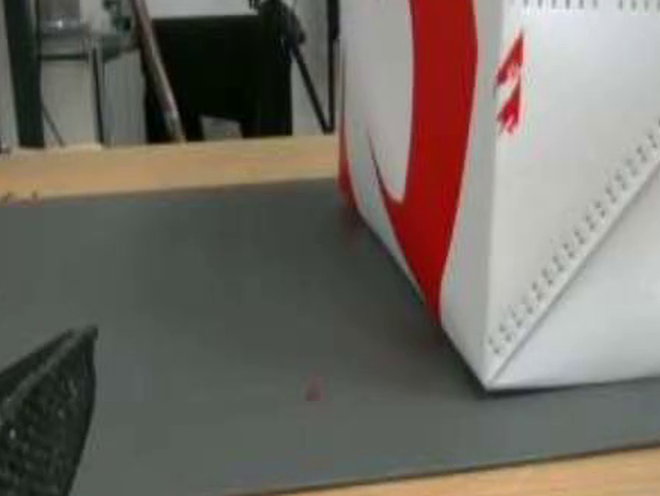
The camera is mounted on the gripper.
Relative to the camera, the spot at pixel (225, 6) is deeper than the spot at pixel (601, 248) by 260.9 cm.
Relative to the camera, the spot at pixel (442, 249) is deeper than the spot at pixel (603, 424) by 5.7 cm.
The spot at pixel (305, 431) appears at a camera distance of 22.2 cm.
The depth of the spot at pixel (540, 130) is 22.6 cm.
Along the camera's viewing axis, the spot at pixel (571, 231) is 23.2 cm out.
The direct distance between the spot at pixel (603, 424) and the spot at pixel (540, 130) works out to 7.0 cm.
